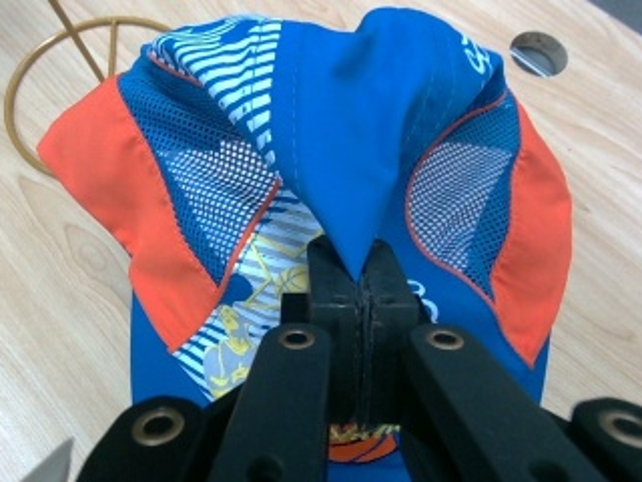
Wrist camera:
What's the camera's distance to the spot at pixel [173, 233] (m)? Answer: About 0.137 meters
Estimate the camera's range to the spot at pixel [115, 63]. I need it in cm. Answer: About 35.2 centimeters
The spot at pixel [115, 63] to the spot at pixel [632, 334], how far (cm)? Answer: About 43.8 centimeters
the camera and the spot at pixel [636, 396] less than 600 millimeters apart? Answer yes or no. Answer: Yes
